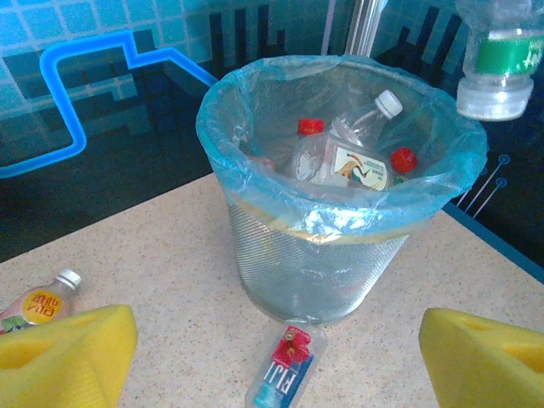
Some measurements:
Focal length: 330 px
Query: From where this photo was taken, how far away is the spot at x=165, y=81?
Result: 50.0 cm
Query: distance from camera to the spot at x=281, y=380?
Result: 37.7 cm
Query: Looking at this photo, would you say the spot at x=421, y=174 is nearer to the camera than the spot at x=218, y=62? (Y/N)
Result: Y
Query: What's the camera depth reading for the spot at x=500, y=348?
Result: 6.6 cm
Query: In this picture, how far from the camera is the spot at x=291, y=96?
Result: 42.9 cm
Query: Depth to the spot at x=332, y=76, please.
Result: 42.5 cm
